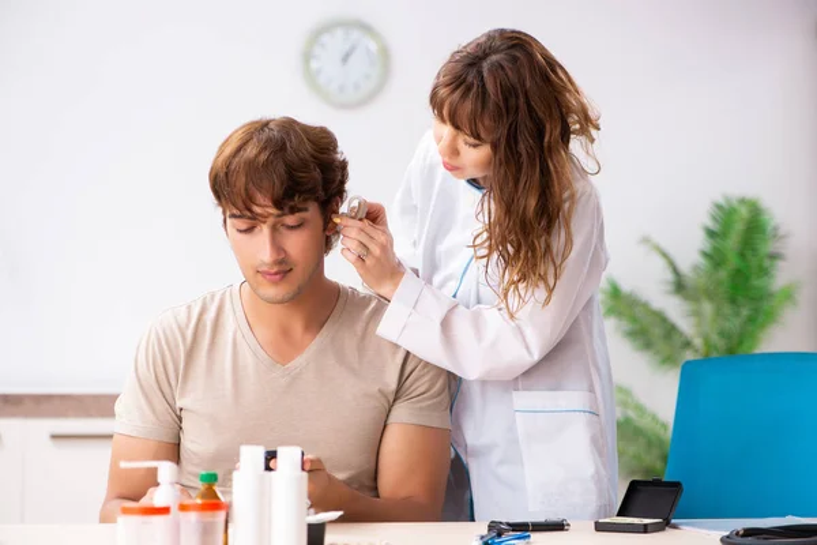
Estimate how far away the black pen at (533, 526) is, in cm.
270.7
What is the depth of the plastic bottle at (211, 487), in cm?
236.3
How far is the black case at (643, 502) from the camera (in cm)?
282.0
